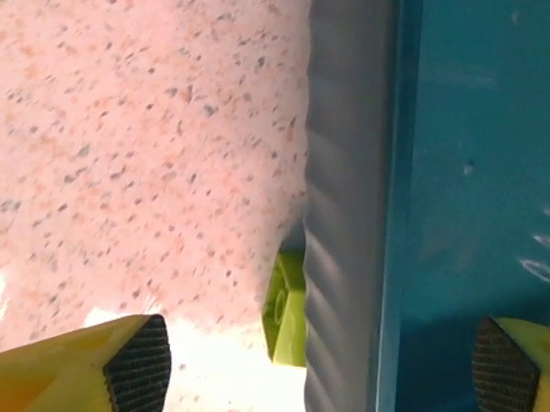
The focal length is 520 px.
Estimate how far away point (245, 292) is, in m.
0.21
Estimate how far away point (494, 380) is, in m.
0.08
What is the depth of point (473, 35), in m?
0.20
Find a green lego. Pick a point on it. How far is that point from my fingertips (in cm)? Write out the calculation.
Where the fingertips would meet: pixel (321, 343), depth ≈ 9.3 cm
Green lego: pixel (285, 308), depth ≈ 18.4 cm
Ahead = object depth − fingertip depth = 18.4 − 9.3 = 9.1 cm
Right of the fingertips ≈ -1.1 cm
Down from the fingertips ≈ 2.1 cm
Straight-line distance = √(ahead² + right² + down²) = √(9.1² + (-1.1)² + 2.1²) = 9.4 cm
